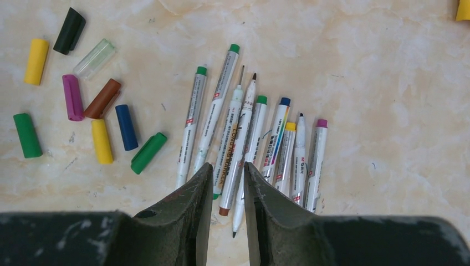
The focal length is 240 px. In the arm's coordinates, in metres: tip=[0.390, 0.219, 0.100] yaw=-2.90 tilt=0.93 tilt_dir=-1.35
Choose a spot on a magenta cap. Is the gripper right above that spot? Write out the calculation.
Magenta cap: at (73, 103)
Going straight down, the gripper lands at: (228, 162)
Gap right in the image ≈ -0.140 m
Gap up in the image ≈ 0.052 m
Image right, in the arm's axes = (cos(yaw), sin(yaw)) = (cos(-2.90), sin(-2.90)) = (-0.971, -0.239)
Image up, in the arm's axes = (-sin(yaw), cos(yaw)) = (0.239, -0.971)
Move = gap right × image right + gap up × image up = -0.140 × (-0.971, -0.239) + 0.052 × (0.239, -0.971) = (0.148, -0.017) m
New position = tip + move = (0.390, 0.219) + (0.148, -0.017) = (0.538, 0.202) m
Length of the move = √(0.148² + (-0.017)²) = 0.149 m
Lined up (within 0.02 m)? 0.149 ≥ 0.02, so no
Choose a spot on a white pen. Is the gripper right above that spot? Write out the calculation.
White pen: at (232, 55)
Going straight down, the gripper lands at: (228, 162)
Gap right in the image ≈ 0.004 m
Gap up in the image ≈ 0.098 m
Image right, in the arm's axes = (cos(yaw), sin(yaw)) = (cos(-2.90), sin(-2.90)) = (-0.971, -0.239)
Image up, in the arm's axes = (-sin(yaw), cos(yaw)) = (0.239, -0.971)
Move = gap right × image right + gap up × image up = 0.004 × (-0.971, -0.239) + 0.098 × (0.239, -0.971) = (0.020, -0.096) m
New position = tip + move = (0.390, 0.219) + (0.020, -0.096) = (0.410, 0.123) m
Length of the move = √(0.020² + (-0.096)²) = 0.098 m
Lined up (within 0.02 m)? 0.098 ≥ 0.02, so no
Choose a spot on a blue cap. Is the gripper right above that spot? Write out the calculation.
Blue cap: at (128, 133)
Going straight down, the gripper lands at: (228, 162)
Gap right in the image ≈ -0.089 m
Gap up in the image ≈ 0.026 m
Image right, in the arm's axes = (cos(yaw), sin(yaw)) = (cos(-2.90), sin(-2.90)) = (-0.971, -0.239)
Image up, in the arm's axes = (-sin(yaw), cos(yaw)) = (0.239, -0.971)
Move = gap right × image right + gap up × image up = -0.089 × (-0.971, -0.239) + 0.026 × (0.239, -0.971) = (0.093, -0.004) m
New position = tip + move = (0.390, 0.219) + (0.093, -0.004) = (0.483, 0.215) m
Length of the move = √(0.093² + (-0.004)²) = 0.093 m
Lined up (within 0.02 m)? 0.093 ≥ 0.02, so no
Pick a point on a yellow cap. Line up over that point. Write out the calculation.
Yellow cap: at (98, 126)
Going straight down, the gripper lands at: (228, 162)
Gap right in the image ≈ -0.118 m
Gap up in the image ≈ 0.032 m
Image right, in the arm's axes = (cos(yaw), sin(yaw)) = (cos(-2.90), sin(-2.90)) = (-0.971, -0.239)
Image up, in the arm's axes = (-sin(yaw), cos(yaw)) = (0.239, -0.971)
Move = gap right × image right + gap up × image up = -0.118 × (-0.971, -0.239) + 0.032 × (0.239, -0.971) = (0.122, -0.003) m
New position = tip + move = (0.390, 0.219) + (0.122, -0.003) = (0.512, 0.216) m
Length of the move = √(0.122² + (-0.003)²) = 0.122 m
Lined up before the move (within 0.02 m)? 0.122 ≥ 0.02, so no
